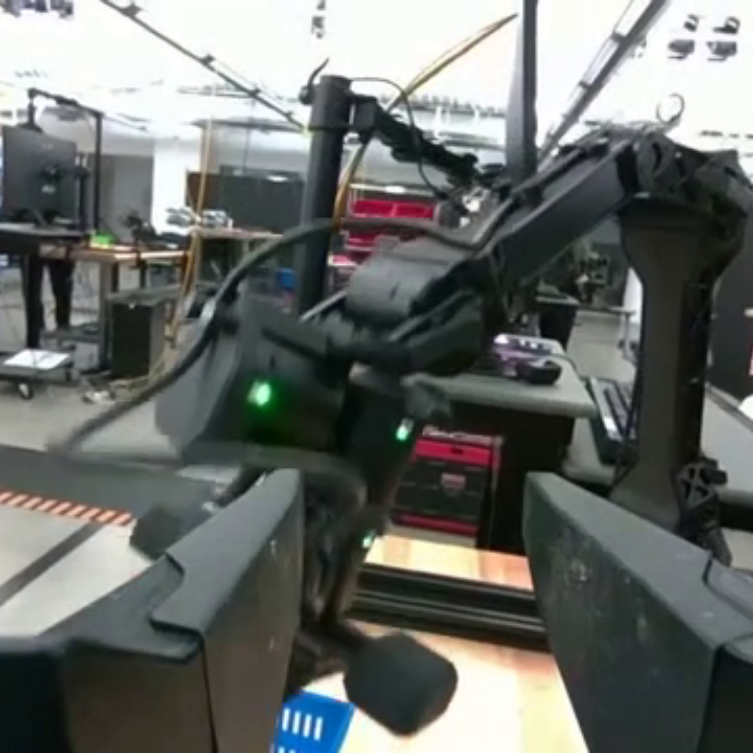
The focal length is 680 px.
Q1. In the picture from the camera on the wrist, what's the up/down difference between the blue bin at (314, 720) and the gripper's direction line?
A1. 27.6 centimetres down

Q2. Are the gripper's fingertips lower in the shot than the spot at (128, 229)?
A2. yes

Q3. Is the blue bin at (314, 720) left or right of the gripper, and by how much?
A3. 3.6 centimetres to the left

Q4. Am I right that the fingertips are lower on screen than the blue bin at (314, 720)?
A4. no

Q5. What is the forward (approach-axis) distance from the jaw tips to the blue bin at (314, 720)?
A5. 21.8 centimetres

